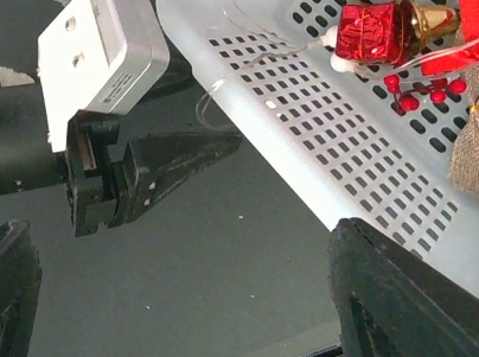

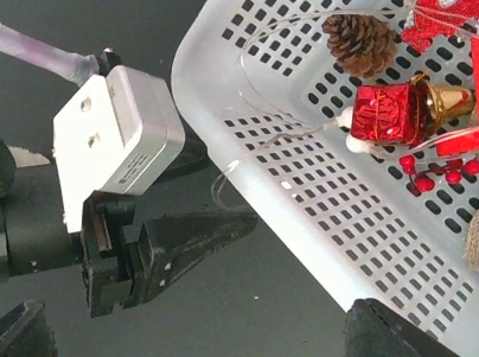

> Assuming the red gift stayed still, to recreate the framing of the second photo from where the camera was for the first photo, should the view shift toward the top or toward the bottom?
toward the top
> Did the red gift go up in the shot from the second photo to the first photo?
yes
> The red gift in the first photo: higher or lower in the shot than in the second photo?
higher
